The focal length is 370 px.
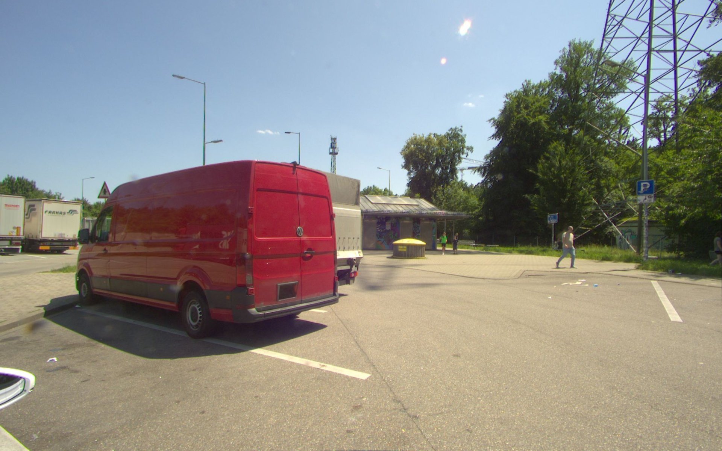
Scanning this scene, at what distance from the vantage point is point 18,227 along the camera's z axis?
996 inches

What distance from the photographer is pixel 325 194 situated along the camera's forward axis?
6103 mm

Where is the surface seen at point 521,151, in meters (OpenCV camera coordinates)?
(22.68, -11.01, 52.34)

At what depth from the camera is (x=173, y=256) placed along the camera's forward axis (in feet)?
18.9

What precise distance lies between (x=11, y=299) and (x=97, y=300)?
1.81 metres

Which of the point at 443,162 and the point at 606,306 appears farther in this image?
the point at 443,162

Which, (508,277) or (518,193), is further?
(518,193)

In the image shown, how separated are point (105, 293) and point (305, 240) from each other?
4.77 m

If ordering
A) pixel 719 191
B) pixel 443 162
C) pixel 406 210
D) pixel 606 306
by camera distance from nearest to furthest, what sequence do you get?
pixel 606 306 < pixel 719 191 < pixel 406 210 < pixel 443 162

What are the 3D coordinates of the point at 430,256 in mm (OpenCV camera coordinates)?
(4387, 1446, 23413)

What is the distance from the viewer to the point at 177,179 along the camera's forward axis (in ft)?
19.8

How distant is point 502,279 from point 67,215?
31.8 meters

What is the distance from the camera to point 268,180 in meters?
5.16

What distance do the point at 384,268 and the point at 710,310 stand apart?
1119cm

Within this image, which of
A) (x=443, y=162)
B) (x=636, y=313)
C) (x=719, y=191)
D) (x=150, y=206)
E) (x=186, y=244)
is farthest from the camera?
(x=443, y=162)

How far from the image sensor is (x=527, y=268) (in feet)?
54.3

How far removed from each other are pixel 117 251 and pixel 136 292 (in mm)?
1193

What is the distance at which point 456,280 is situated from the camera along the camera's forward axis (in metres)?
12.4

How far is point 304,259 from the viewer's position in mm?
5594

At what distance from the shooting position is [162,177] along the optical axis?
6383 mm

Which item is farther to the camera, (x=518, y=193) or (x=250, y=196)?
(x=518, y=193)

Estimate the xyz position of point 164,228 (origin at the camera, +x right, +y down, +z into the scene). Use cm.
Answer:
(-326, -6, 610)

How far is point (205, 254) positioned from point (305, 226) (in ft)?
4.81
